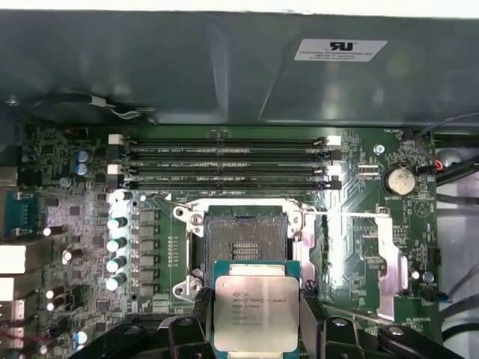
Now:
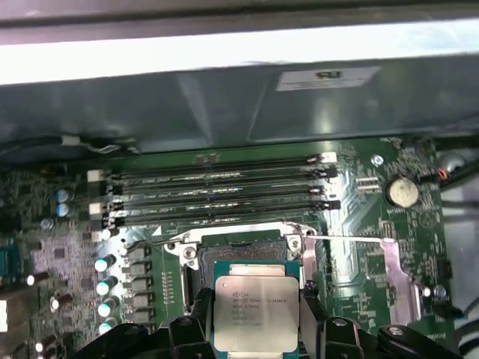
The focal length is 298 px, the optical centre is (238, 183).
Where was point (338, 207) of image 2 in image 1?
[339, 188]
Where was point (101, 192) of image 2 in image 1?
[119, 155]
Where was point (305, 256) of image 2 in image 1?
[304, 231]
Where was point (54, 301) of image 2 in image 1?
[66, 254]
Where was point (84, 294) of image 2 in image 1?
[95, 251]
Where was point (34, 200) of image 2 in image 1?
[55, 159]
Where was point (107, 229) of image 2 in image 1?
[121, 192]
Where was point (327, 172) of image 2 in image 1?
[331, 154]
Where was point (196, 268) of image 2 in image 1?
[201, 235]
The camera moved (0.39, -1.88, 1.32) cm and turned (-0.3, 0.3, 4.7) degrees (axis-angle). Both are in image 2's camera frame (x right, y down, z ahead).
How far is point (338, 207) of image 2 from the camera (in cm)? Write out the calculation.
Match in image 1: (339, 188)
Lens distortion: small
Without the rotation = (339, 188) rotated by (0.3, -0.3, -4.7) degrees = (337, 178)
Shift in y = 178 − 207 = -29 px
Pixels from centre = 178 − 183 = -5 px
Depth = (focal length × move down − pixels from centre × move ahead) ÷ shift = (298 × (-1.88) − (-5) × 1.32) ÷ (-29) = (-560.24 − (-6.6)) ÷ (-29) = -553.64 ÷ (-29) = 19.1 cm
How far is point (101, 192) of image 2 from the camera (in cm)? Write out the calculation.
Match in image 1: (119, 155)
Lens distortion: small
Without the rotation = (119, 155) rotated by (0.3, -0.3, -4.7) degrees = (115, 163)
Shift in y = 163 − 192 = -29 px
Pixels from centre = 163 − 183 = -20 px
Depth = (focal length × move down − pixels from centre × move ahead) ÷ shift = (298 × (-1.88) − (-20) × 1.32) ÷ (-29) = (-560.24 − (-26.4)) ÷ (-29) = -533.84 ÷ (-29) = 18.4 cm
